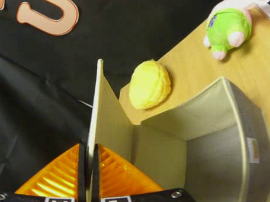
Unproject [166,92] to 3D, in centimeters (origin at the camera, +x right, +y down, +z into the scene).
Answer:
(10.4, -2.7, 63.2)

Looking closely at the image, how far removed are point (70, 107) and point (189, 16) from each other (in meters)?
0.846

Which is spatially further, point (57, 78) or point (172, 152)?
point (57, 78)

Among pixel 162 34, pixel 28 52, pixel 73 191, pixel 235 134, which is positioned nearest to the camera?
pixel 73 191

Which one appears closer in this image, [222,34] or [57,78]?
[222,34]

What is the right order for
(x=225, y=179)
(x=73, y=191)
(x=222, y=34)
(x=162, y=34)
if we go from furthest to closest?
(x=162, y=34) > (x=222, y=34) > (x=225, y=179) > (x=73, y=191)

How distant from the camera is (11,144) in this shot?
2.687ft

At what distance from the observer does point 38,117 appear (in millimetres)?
966

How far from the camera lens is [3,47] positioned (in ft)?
3.005

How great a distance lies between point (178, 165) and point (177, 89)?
31.6cm

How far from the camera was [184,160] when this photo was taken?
423mm

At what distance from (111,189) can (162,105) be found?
57.3cm

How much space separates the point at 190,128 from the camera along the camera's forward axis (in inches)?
15.36

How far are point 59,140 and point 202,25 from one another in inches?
37.07

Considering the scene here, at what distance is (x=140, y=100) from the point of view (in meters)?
0.655

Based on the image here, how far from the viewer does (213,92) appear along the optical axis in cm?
29.1

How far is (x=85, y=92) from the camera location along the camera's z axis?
3.852 ft

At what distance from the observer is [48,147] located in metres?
0.933

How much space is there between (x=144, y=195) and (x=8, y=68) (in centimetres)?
116.1

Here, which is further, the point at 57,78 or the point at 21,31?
the point at 57,78

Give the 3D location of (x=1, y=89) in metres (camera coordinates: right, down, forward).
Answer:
(-0.722, -0.040, 0.884)

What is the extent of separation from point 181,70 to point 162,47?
0.756 ft

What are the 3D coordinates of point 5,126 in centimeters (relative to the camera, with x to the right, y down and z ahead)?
(-64.2, 18.5, 82.9)
